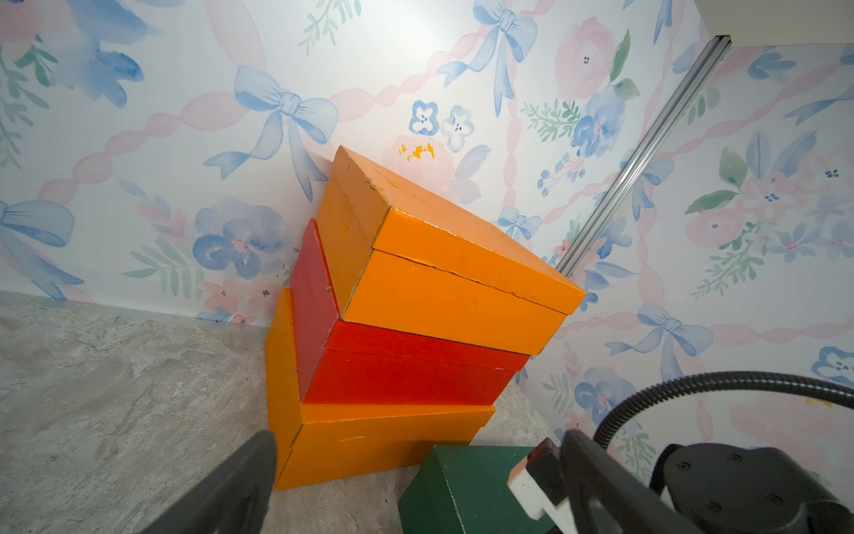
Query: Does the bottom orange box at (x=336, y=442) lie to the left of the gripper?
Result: yes
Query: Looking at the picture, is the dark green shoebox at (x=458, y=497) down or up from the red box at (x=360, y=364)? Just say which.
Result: down
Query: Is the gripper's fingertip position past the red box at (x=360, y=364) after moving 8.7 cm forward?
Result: no
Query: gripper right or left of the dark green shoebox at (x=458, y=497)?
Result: left
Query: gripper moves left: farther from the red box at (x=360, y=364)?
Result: no
